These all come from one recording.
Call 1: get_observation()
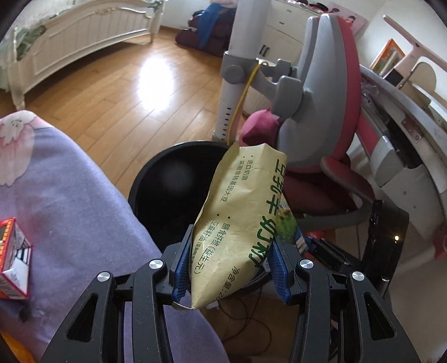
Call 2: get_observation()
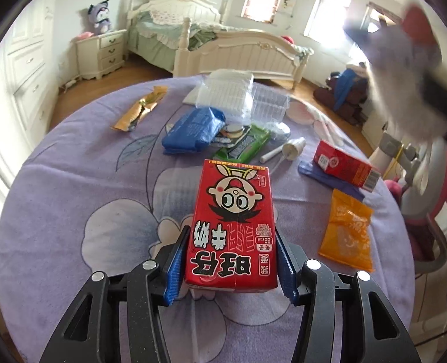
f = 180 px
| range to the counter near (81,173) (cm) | 14 |
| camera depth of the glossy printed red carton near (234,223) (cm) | 10 |
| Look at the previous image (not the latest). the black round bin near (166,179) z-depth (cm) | 33 |
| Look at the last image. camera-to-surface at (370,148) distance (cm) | 172 |
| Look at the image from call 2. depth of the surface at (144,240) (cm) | 12 |
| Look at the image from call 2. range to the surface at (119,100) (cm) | 21 |
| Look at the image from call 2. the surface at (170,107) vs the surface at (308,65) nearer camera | surface at (170,107) |
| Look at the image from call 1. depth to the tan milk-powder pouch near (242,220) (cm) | 11 |
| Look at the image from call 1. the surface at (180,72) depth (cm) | 138 |
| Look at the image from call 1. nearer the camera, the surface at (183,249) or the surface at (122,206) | surface at (183,249) |
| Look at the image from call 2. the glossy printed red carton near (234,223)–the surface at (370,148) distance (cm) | 252 |
